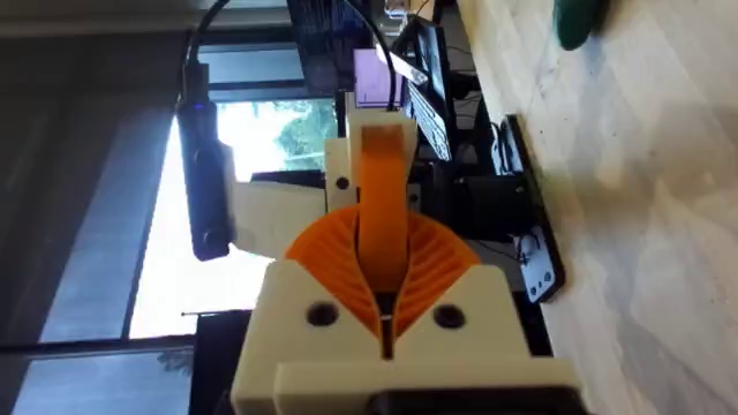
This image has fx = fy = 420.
orange wedge pixel - (382, 161)
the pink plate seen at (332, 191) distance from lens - pink plate not visible
